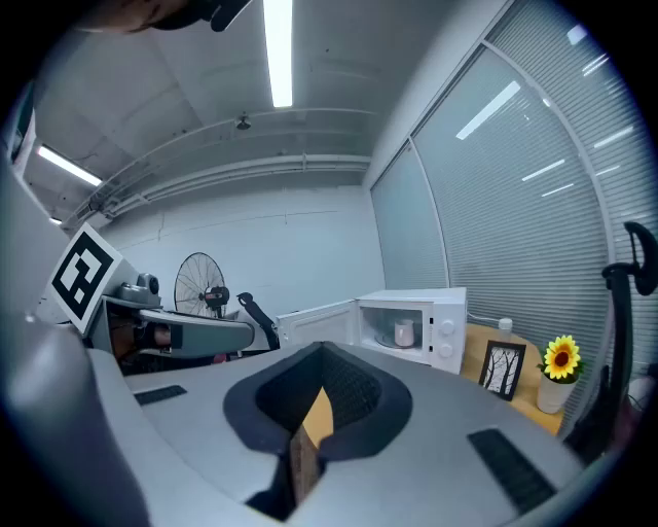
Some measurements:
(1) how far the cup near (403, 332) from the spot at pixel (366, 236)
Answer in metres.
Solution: 2.00
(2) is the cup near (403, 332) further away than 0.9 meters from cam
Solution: No.
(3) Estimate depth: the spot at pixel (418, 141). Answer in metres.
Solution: 1.13
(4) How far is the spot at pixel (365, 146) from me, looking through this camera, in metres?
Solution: 2.15
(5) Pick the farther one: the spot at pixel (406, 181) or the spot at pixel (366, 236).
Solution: spot at pixel (366, 236)
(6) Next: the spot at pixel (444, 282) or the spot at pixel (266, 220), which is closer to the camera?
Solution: spot at pixel (444, 282)
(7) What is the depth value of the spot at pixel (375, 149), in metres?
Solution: 1.89
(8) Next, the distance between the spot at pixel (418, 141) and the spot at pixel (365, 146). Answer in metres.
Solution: 1.28
